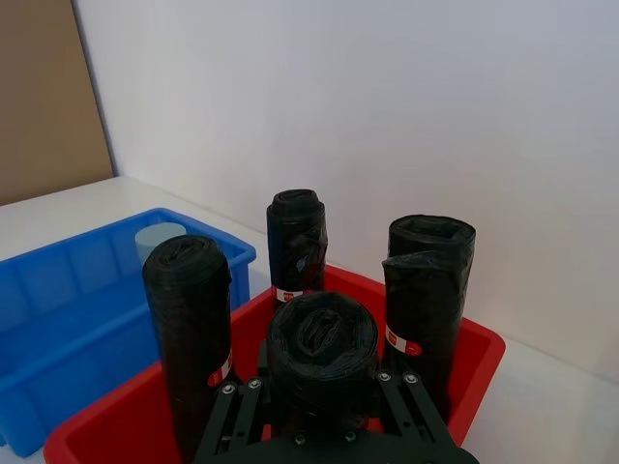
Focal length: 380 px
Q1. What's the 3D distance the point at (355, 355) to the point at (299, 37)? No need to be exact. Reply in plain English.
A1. Looks like 369mm.

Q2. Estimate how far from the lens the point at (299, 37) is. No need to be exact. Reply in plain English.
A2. Its depth is about 400mm.

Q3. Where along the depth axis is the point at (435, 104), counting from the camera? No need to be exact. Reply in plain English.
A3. Close to 334mm.

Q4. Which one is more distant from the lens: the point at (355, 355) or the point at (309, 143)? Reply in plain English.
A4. The point at (309, 143) is the farther one.

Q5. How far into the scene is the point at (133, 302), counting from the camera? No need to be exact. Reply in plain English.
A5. About 418mm.

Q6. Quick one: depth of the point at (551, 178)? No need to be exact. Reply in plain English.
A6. The camera is 295mm from the point at (551, 178).

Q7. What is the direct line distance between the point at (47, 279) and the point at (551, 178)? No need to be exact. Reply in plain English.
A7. Roughly 474mm in a straight line.

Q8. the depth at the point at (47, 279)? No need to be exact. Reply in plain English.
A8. It's 386mm away.

